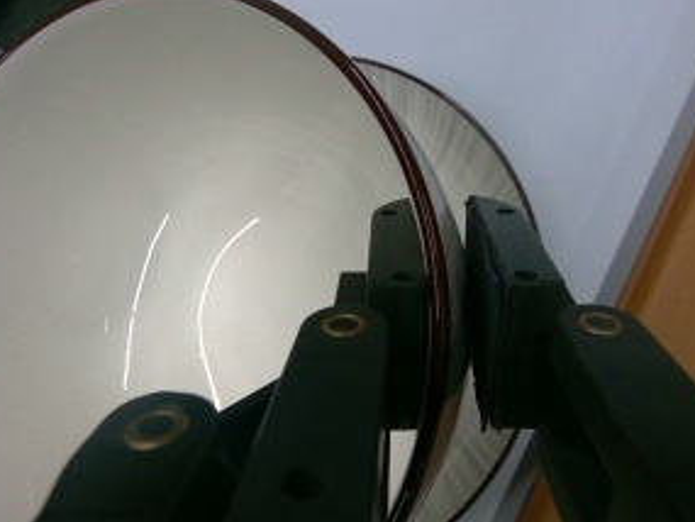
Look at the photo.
Input: i need the depth for the spot at column 642, row 225
Answer in a sentence.
Output: Along the camera's viewing axis, the spot at column 642, row 225 is 6.7 inches out.
Input: Find a bowl and give the pixel.
Output: column 152, row 252
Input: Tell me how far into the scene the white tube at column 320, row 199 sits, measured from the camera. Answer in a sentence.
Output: I can't see the white tube here.
